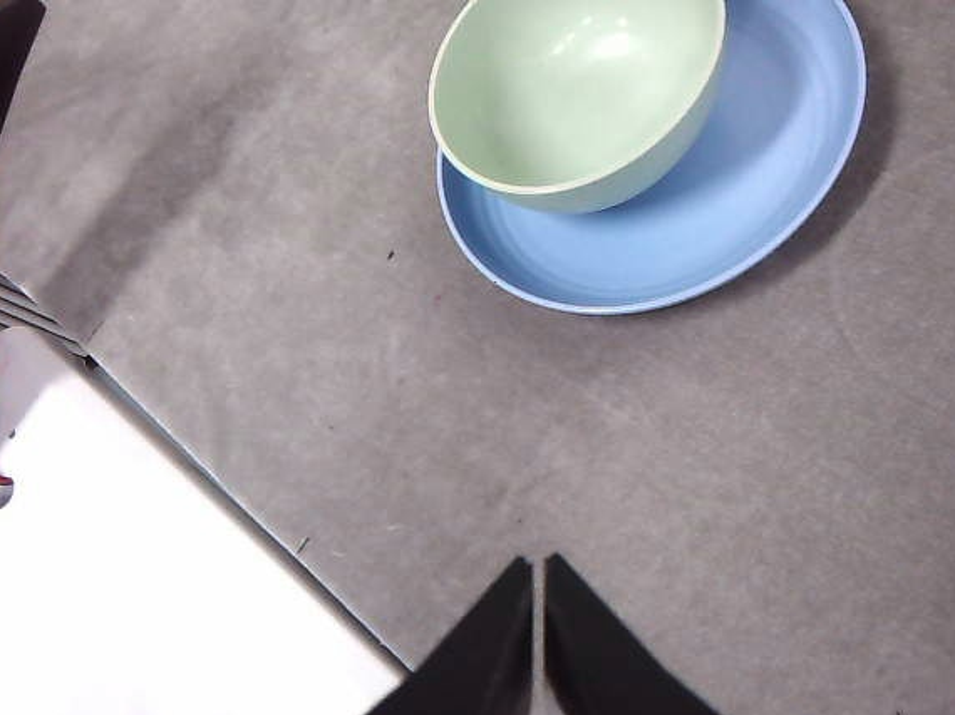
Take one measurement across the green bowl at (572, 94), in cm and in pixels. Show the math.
Real size ≈ 12.9 cm
Opposite edges: (429, 107), (707, 107)
Apparent size = 707 - 429 = 278 px
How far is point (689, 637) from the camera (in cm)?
29.6
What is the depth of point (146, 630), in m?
0.390
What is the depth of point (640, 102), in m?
0.375
